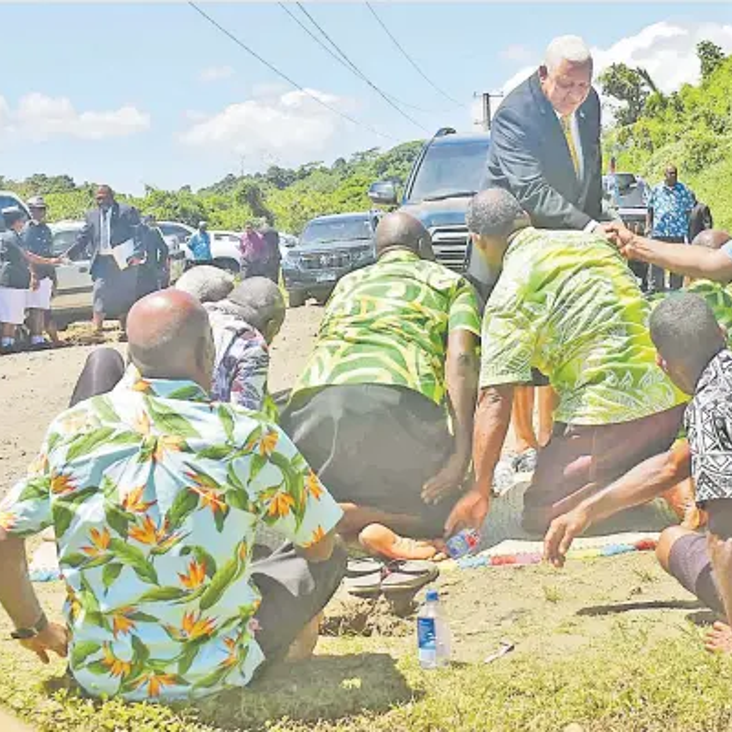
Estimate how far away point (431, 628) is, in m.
3.830
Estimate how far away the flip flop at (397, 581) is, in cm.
462.5
